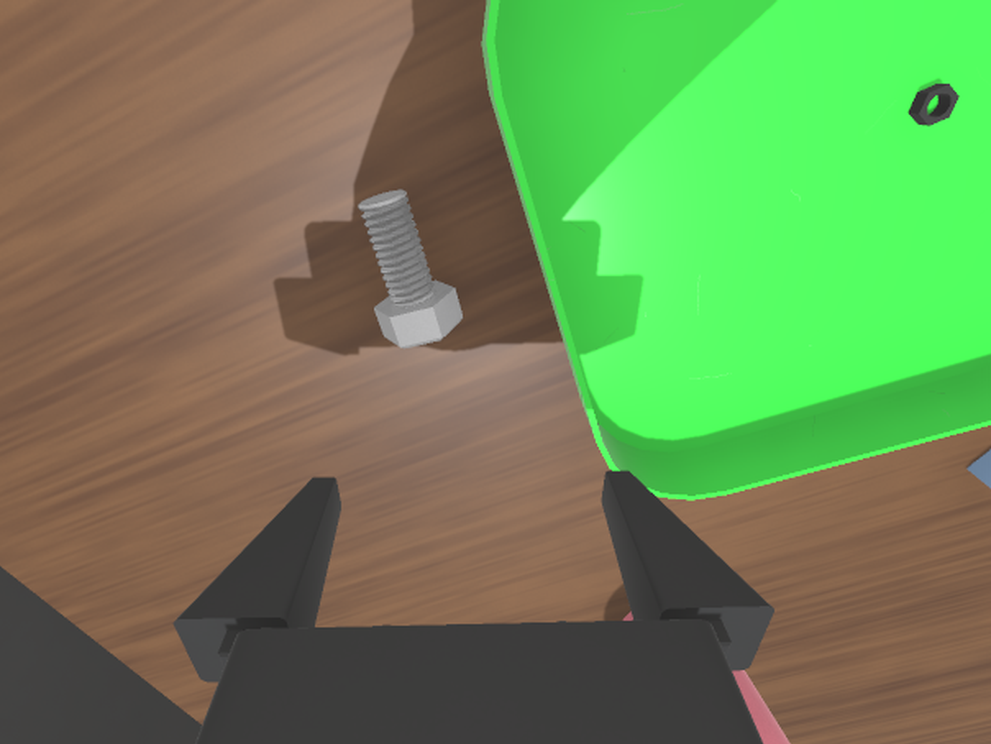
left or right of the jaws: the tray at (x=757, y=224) right
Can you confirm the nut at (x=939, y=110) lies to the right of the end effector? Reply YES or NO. YES.
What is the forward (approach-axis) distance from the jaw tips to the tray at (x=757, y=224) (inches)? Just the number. 2.6
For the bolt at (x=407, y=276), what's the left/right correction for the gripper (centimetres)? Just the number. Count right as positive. -2.0
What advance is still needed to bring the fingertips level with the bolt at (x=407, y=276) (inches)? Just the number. 1.9
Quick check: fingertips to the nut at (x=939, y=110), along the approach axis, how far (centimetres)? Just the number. 6.3
